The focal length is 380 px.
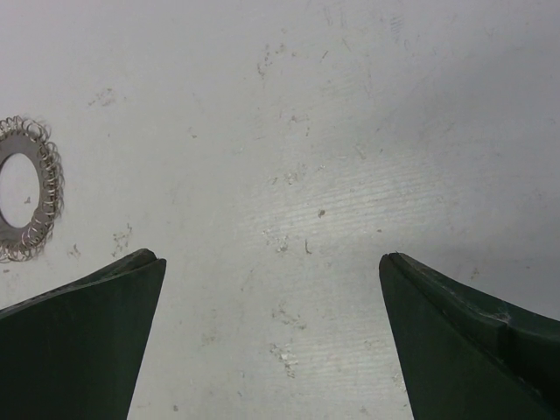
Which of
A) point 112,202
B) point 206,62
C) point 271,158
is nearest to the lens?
point 271,158

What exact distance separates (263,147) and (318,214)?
0.226 feet

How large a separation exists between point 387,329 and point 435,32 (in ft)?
0.65

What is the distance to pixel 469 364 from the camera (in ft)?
0.26

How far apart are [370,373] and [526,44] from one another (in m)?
0.23

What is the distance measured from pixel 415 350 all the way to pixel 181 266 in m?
0.25

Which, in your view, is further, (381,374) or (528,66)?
(381,374)

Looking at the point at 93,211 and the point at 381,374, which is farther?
the point at 93,211

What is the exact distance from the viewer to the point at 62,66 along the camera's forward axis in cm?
39.8

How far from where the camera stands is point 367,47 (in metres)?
0.26

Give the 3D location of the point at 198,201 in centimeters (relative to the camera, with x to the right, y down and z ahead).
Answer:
(-7.0, -0.7, 32.4)

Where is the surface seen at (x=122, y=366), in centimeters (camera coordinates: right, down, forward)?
(-4.6, 4.6, 11.0)

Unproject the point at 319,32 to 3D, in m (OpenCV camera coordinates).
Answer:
(0.029, -0.130, 0.278)

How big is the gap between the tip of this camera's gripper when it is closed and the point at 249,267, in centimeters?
15.7

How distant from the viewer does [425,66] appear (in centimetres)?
24.8

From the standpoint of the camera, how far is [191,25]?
0.33 metres

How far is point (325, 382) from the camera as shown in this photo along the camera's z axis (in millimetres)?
275

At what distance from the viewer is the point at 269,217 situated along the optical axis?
0.969ft

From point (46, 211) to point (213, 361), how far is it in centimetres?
25.1

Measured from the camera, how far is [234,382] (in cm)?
30.8

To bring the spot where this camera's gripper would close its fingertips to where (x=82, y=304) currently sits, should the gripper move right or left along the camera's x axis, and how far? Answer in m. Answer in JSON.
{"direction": "left", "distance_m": 0.043}

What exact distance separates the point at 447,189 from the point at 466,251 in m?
0.04

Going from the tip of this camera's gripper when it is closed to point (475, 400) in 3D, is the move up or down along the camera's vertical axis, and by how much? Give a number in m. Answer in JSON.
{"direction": "down", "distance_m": 0.021}

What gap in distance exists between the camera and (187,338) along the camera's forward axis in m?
0.33

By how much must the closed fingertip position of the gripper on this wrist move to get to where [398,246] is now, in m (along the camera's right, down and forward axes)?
(0.083, 0.006, 0.105)

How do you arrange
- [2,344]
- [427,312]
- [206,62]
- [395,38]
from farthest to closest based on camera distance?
[206,62]
[395,38]
[427,312]
[2,344]

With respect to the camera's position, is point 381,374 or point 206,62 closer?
point 381,374
